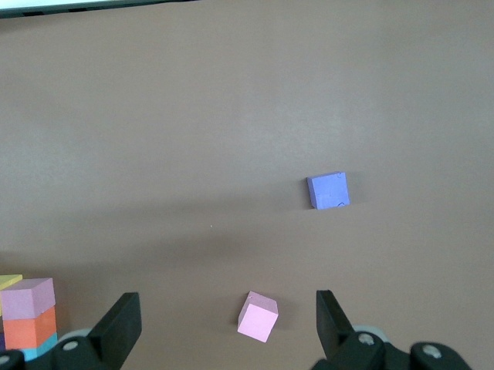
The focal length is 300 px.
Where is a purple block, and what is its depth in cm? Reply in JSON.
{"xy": [29, 297], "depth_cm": 57.2}
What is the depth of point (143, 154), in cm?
60.5
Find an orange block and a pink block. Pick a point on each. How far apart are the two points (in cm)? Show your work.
Orange block: at (26, 333), depth ≈ 57.7 cm
Pink block: at (258, 316), depth ≈ 56.0 cm
Difference across the image ≈ 45.2 cm
Depth difference = 57.7 - 56.0 = 1.7 cm
Total distance = sqrt(difference across the image^2 + depth difference^2) = sqrt(45.2^2 + 1.7^2) = 45.2 cm
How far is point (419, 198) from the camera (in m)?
0.596
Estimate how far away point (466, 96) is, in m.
0.580
